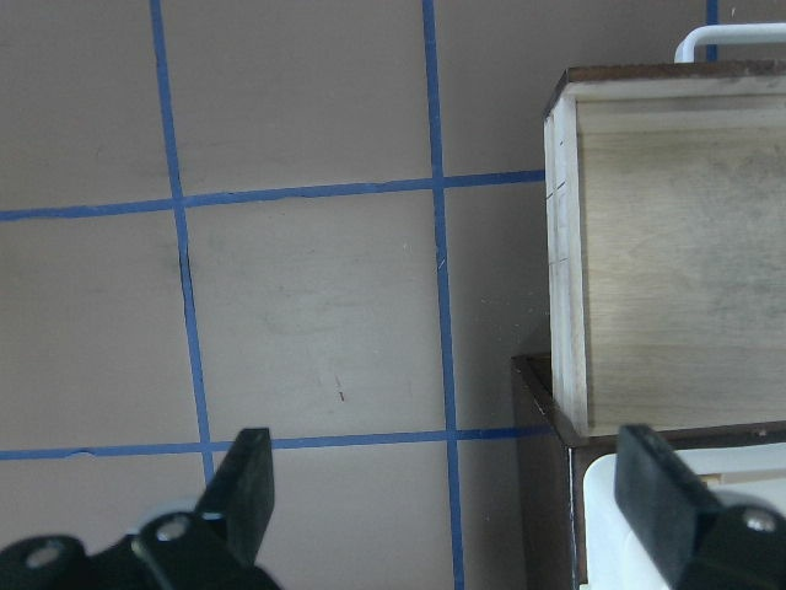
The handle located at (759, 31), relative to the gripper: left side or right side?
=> I'd say right.
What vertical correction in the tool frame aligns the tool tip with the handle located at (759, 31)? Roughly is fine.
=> It's 16 cm up.
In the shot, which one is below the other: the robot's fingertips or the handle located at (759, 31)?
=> In the shot, the robot's fingertips are below the handle located at (759, 31).
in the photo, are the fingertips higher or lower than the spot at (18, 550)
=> The fingertips are higher in the photo.
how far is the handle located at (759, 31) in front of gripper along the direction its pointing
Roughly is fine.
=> I'd say 25 cm.
